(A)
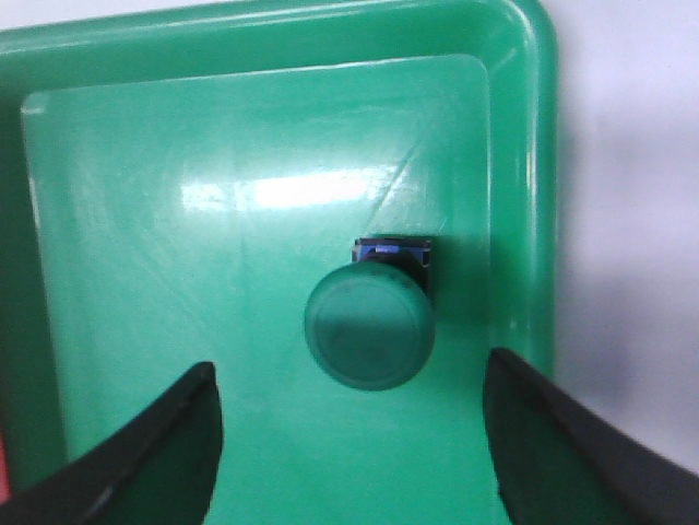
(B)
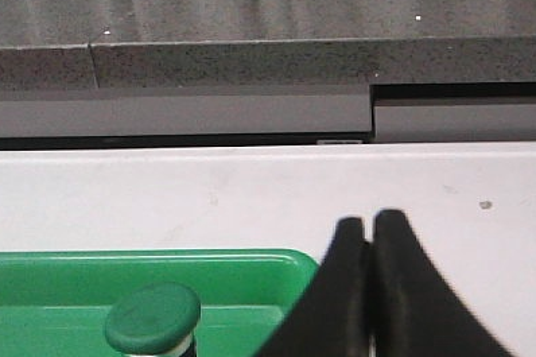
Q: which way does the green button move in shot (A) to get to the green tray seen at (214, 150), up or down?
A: up
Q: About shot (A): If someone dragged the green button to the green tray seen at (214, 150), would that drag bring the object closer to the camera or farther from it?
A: farther
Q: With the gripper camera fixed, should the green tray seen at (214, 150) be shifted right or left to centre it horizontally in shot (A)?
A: right
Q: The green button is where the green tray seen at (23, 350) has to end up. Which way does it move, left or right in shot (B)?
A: right
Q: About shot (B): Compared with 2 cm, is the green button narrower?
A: no
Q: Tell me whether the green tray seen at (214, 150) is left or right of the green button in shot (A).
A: left
